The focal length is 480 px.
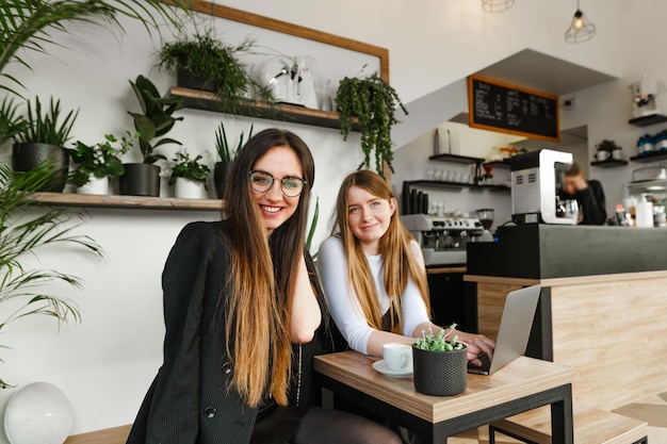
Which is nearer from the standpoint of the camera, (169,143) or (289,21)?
(169,143)

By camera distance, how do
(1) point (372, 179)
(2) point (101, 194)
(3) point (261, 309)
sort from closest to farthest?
(3) point (261, 309), (1) point (372, 179), (2) point (101, 194)

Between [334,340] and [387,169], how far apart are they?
74.3 inches

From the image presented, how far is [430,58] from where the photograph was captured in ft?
12.2

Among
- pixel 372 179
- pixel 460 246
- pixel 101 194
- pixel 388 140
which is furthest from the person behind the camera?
pixel 460 246

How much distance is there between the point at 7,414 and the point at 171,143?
4.72ft

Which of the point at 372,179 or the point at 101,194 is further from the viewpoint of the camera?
the point at 101,194

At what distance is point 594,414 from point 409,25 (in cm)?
298

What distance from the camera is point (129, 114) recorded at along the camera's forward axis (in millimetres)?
2502

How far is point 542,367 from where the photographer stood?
1143 millimetres

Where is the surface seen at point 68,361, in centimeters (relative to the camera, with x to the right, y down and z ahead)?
(-129, 68, 235)

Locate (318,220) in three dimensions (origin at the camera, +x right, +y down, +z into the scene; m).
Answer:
(-0.10, -0.01, 3.14)

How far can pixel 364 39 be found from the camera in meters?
3.38

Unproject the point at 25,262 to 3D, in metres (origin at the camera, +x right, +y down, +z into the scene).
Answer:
(-1.46, 0.19, 2.27)

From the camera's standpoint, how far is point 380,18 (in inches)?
136

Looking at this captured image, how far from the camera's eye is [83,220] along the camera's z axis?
2.40m

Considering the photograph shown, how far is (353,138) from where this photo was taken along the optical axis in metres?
3.28

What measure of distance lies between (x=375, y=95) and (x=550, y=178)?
116 cm

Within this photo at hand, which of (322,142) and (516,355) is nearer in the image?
(516,355)

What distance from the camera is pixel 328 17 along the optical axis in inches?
127

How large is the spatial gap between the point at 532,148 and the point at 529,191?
4499 mm

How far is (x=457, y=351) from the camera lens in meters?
0.96

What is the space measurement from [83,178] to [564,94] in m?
5.52
